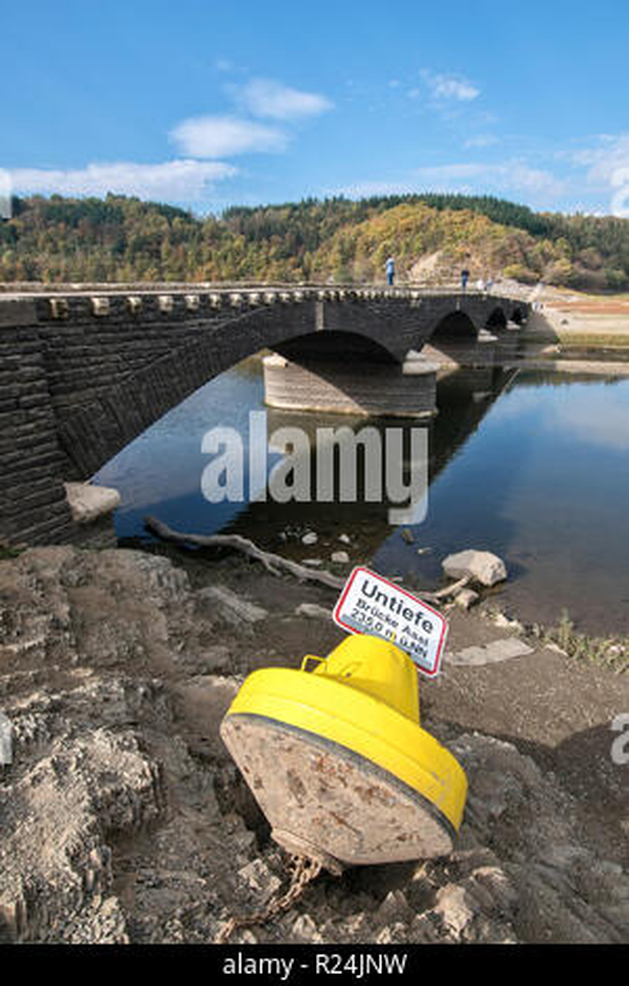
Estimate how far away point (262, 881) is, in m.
3.010
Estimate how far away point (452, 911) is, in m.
2.896
